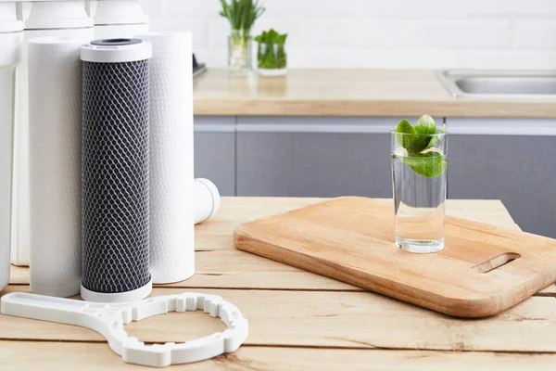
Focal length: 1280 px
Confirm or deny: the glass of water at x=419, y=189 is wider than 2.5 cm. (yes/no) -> yes
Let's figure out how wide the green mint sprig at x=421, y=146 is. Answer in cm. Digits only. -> 6
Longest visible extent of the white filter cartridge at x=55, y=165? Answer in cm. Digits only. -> 26
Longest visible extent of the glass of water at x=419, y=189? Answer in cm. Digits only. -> 13
